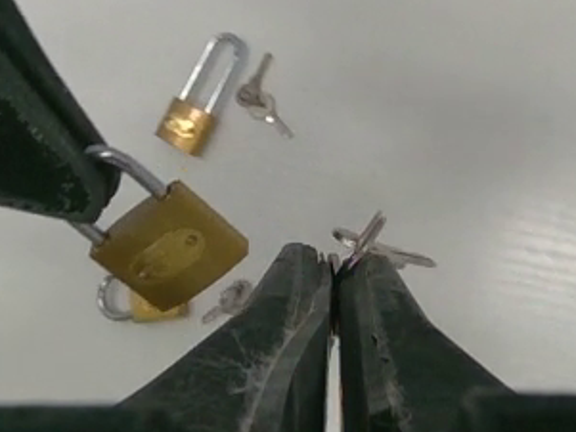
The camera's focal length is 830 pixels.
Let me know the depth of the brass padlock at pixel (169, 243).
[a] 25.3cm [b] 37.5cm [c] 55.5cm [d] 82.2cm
[a] 25.3cm
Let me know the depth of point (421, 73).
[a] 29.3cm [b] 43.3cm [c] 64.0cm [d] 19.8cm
[b] 43.3cm
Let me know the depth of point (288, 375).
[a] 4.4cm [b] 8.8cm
[b] 8.8cm
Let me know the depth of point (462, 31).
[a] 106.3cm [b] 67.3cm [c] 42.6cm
[c] 42.6cm
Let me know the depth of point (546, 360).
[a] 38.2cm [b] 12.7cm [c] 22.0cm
[a] 38.2cm
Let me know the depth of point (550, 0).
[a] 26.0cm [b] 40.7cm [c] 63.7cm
[b] 40.7cm
